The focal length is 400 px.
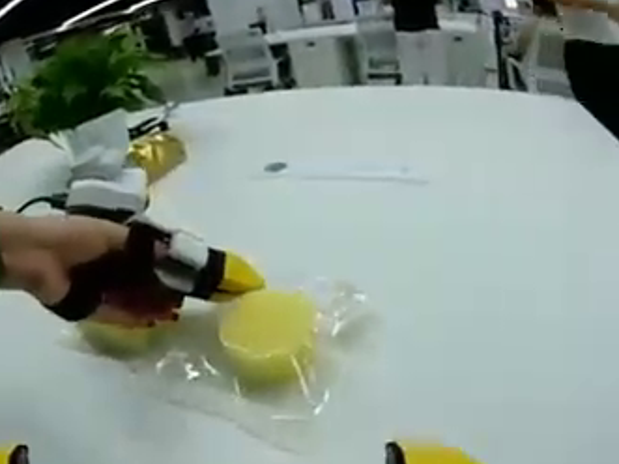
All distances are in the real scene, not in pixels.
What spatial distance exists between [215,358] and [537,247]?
362mm

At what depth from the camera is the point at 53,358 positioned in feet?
1.08

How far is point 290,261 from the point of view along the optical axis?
16.84 inches

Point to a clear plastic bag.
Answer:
(307,377)

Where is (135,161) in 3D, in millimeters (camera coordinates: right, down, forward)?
(-308, -134, 659)

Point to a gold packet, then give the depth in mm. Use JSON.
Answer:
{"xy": [148, 158], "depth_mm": 672}

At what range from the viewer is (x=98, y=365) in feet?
1.04

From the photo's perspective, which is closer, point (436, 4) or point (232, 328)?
point (232, 328)

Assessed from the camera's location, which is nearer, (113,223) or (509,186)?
(113,223)

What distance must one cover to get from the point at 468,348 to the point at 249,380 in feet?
0.60

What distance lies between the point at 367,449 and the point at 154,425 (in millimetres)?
163

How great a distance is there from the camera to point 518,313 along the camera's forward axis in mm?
321

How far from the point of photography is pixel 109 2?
4.32 metres

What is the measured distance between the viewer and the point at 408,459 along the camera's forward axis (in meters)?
0.09

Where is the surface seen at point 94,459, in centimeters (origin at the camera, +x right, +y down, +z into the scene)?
(-15.7, 17.5, 23.2)

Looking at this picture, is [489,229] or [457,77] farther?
[457,77]

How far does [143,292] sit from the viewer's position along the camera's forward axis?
0.952ft

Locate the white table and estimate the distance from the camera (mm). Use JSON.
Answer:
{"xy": [541, 283], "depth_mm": 348}

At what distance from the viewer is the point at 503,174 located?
54.3 centimetres

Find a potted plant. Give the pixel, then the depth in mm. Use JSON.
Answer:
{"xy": [98, 83], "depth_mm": 709}

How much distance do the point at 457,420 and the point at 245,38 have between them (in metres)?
3.57
